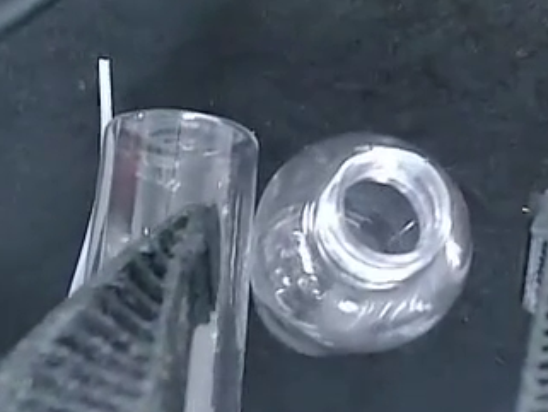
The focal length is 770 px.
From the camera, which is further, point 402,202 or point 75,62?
point 75,62

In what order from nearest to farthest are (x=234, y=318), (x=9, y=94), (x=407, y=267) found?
(x=407, y=267), (x=234, y=318), (x=9, y=94)

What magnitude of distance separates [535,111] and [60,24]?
0.15 m

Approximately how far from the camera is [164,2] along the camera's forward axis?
24.9 centimetres

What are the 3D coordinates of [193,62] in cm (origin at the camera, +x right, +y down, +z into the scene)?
(-2.6, -4.5, 24.4)

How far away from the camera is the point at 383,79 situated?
0.796 feet

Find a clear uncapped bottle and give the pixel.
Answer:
(361, 245)

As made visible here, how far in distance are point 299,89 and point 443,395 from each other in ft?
0.33

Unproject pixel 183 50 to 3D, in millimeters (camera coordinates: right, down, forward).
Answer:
(-29, -49, 245)

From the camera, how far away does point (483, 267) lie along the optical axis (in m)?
0.23

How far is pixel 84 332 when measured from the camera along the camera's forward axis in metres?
0.10

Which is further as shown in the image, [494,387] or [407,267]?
[494,387]

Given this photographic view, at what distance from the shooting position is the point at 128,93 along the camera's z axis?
0.24 metres

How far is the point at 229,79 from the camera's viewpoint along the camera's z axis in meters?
0.24

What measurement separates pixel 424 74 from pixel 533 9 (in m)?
0.04

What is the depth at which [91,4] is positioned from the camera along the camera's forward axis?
24.8cm

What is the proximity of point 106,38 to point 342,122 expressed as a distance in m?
0.08

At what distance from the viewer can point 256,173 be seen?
0.727 ft
